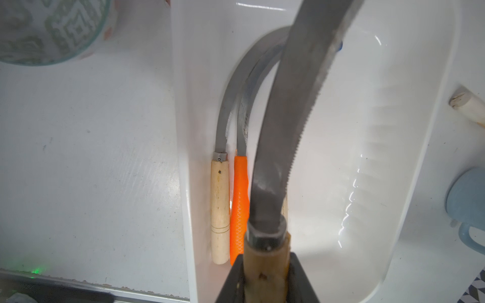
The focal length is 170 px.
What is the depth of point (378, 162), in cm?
22.8
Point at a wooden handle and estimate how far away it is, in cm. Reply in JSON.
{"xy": [219, 167], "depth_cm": 20.1}
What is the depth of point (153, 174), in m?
0.204
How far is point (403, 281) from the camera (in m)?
0.344
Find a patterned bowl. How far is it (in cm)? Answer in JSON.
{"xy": [61, 34], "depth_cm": 14.3}
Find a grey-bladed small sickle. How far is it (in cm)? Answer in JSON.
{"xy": [271, 56], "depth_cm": 19.0}
